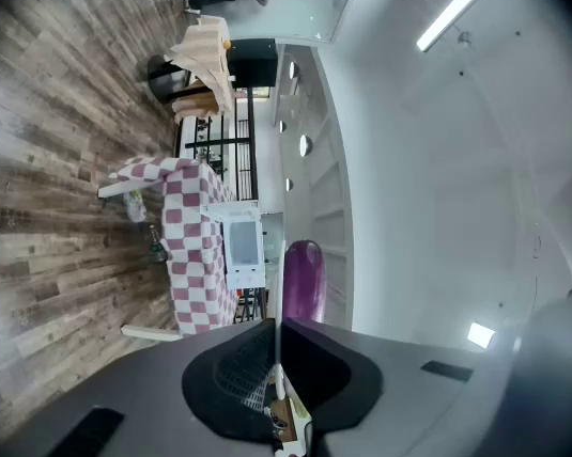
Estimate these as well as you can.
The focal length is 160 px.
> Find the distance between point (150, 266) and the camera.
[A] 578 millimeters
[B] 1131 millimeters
B
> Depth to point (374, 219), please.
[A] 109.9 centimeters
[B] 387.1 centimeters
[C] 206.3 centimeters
C
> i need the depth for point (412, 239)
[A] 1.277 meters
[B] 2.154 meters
B
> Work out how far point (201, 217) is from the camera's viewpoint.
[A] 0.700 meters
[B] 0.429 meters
A
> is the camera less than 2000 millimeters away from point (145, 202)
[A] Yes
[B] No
A
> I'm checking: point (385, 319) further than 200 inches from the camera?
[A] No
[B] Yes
A
